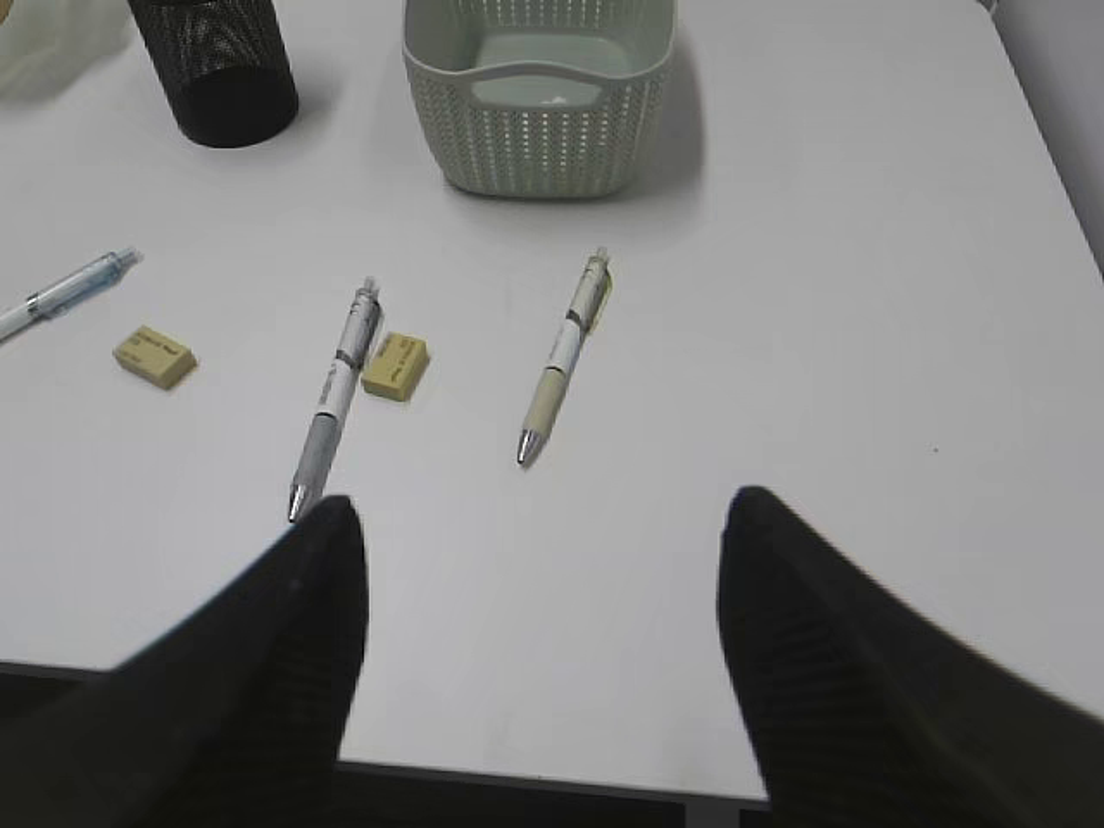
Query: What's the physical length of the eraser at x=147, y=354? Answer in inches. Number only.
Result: 1.3
